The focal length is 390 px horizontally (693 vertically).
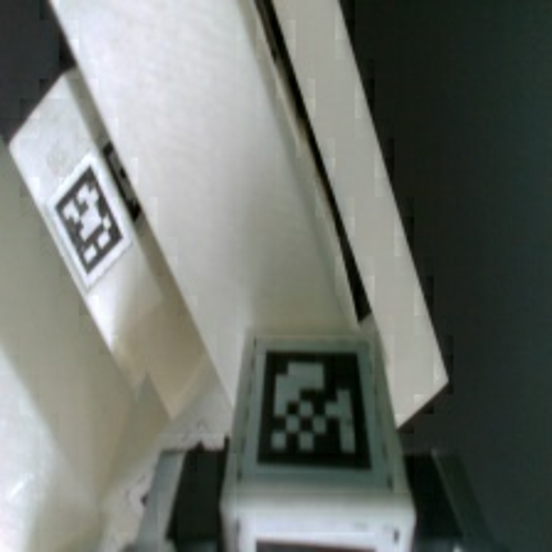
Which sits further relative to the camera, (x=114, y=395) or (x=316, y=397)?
(x=114, y=395)

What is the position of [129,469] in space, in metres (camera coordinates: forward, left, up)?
(0.105, 0.040, -0.030)

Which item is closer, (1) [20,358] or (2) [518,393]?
(1) [20,358]

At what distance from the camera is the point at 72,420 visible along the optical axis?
0.344 feet

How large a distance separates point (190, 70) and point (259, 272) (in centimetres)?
2.9

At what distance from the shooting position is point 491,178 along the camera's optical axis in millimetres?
187

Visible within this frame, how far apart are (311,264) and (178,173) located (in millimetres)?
32

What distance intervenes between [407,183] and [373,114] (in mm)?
26

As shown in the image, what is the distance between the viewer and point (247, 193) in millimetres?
87

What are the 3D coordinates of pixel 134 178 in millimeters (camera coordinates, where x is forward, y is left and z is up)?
(85, 32, 11)

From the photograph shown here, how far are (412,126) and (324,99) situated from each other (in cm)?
5.4

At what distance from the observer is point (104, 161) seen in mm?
160

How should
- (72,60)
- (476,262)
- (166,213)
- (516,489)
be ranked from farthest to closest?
(516,489)
(476,262)
(72,60)
(166,213)

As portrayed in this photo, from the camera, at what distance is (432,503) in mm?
69

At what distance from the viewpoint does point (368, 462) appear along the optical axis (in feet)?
0.213

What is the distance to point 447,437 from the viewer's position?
0.719 ft

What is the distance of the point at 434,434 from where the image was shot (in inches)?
8.62

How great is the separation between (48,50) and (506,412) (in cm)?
25.1

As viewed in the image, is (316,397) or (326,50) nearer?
(316,397)

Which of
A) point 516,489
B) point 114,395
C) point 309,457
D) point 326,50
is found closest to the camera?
point 309,457

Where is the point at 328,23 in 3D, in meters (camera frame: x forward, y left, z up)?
(0.145, -0.018, 0.052)

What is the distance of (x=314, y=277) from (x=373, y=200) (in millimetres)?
77

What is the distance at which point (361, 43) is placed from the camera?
17.4cm
